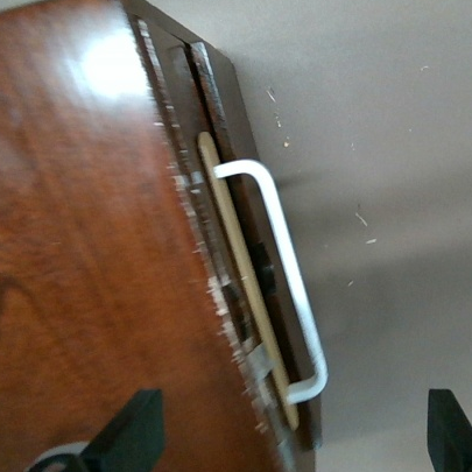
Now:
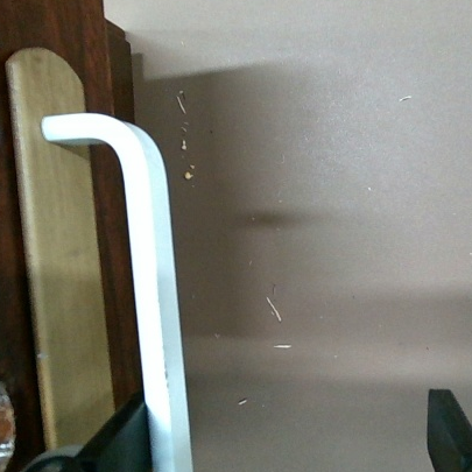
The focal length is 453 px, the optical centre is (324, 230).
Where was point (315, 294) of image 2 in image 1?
[386, 202]
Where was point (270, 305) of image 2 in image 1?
[359, 217]
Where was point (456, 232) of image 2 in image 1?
[467, 144]
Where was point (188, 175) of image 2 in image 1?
[286, 144]
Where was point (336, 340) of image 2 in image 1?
[405, 228]
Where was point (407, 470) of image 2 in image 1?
[460, 293]
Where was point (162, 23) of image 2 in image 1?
[244, 39]
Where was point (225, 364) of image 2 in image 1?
[335, 262]
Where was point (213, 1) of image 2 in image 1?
[280, 18]
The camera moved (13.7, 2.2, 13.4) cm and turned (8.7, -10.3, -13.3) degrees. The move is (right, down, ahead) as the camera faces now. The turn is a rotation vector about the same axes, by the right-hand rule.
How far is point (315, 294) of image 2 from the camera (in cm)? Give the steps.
Same point in image 1: (386, 202)
Lens distortion: small
Corrected for the turn = (386, 202) rotated by (-8.7, 10.3, 13.3) degrees = (469, 296)
Parallax in x = 469 − 315 = 154 px
Pixels from centre = 469 − 324 = 145 px
Depth = (focal length × move right − pixels from centre × move ahead) / parallax = (453 × 13.7 − 145 × 13.4) / 154 = (6206.1 − 1943) / 154 = 4263.1 / 154 = 27.7 cm
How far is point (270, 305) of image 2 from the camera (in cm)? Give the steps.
Same point in image 1: (359, 217)
Lens distortion: small
Corrected for the turn = (359, 217) rotated by (-8.7, 10.3, 13.3) degrees = (437, 305)
Parallax in x = 437 − 270 = 167 px
Pixels from centre = 437 − 324 = 113 px
Depth = (focal length × move right − pixels from centre × move ahead) / parallax = (453 × 13.7 − 113 × 13.4) / 167 = (6206.1 − 1514.2) / 167 = 4691.9 / 167 = 28.1 cm
